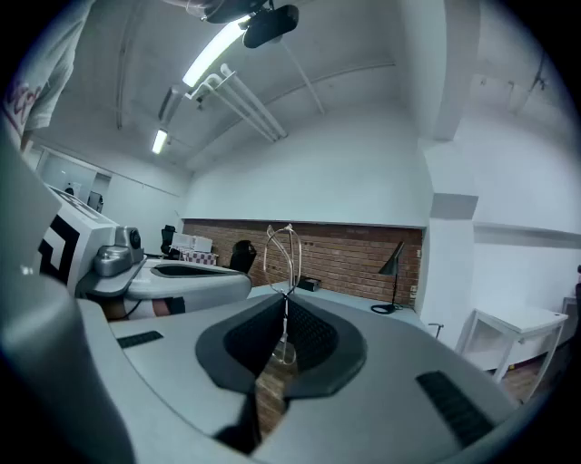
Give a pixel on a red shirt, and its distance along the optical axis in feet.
I can't find the red shirt in this picture.
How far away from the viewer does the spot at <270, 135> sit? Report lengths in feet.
~6.5 ft
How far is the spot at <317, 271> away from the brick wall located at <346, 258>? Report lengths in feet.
~1.1 ft
